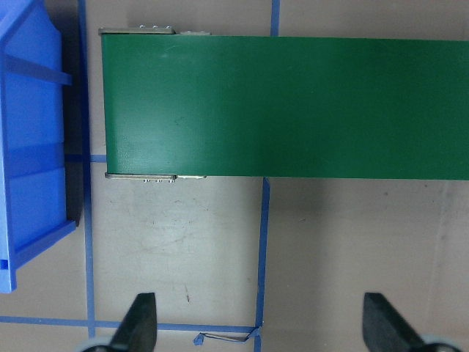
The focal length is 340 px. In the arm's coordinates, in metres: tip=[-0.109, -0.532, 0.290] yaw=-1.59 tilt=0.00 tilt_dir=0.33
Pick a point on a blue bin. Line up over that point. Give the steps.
Blue bin: pixel (33, 216)
Going straight down, the gripper lands at: (247, 195)
Error right in the picture ≈ -0.242 m
Error up in the picture ≈ -0.005 m
Picture right, in the arm's axes = (cos(yaw), sin(yaw)) = (cos(-1.59), sin(-1.59)) = (-0.019, -1.000)
Picture up, in the arm's axes = (-sin(yaw), cos(yaw)) = (1.000, -0.019)
Move = error right · picture right + error up · picture up = -0.242 · (-0.019, -1.000) + (-0.005) · (1.000, -0.019) = (0.000, 0.242) m
Goal = tip + move = (-0.109, -0.532) + (0.000, 0.242) = (-0.109, -0.290) m
Distance to move = √(0.000² + 0.242²) = 0.242 m
Lined up to begin with (within 0.02 m)? 0.242 ≥ 0.02, so no
